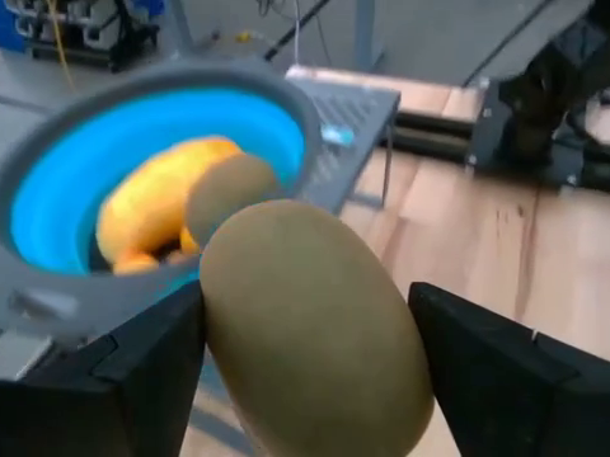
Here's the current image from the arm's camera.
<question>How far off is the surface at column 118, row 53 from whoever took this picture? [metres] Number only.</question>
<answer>2.670</answer>
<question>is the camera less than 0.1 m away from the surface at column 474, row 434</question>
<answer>Yes.</answer>
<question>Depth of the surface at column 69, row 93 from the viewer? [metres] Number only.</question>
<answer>2.547</answer>
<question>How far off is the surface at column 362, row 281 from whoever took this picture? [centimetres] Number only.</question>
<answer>9.4</answer>
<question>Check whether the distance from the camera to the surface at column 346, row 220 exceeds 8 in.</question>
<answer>Yes.</answer>
